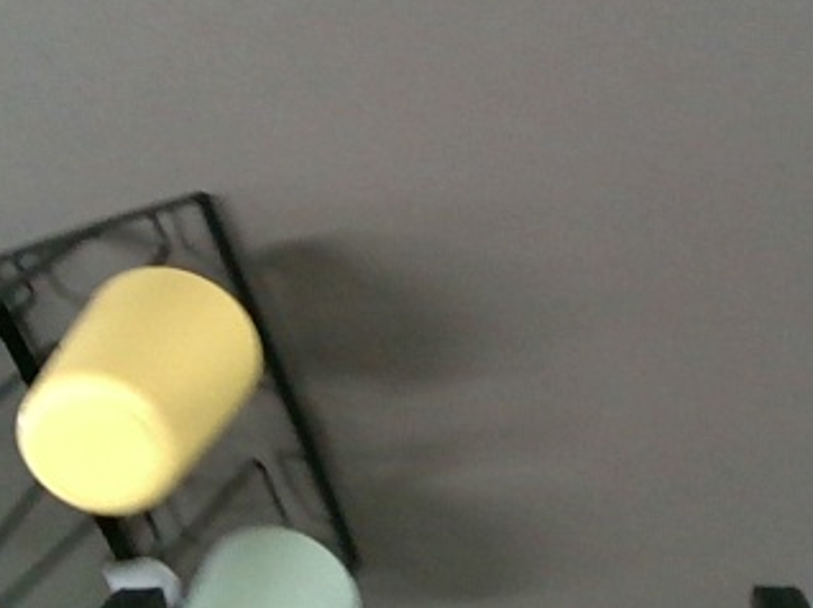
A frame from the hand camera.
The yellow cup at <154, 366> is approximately 0.07 m in width.
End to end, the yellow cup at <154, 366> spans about 0.11 m.
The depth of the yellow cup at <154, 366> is 0.38 m.
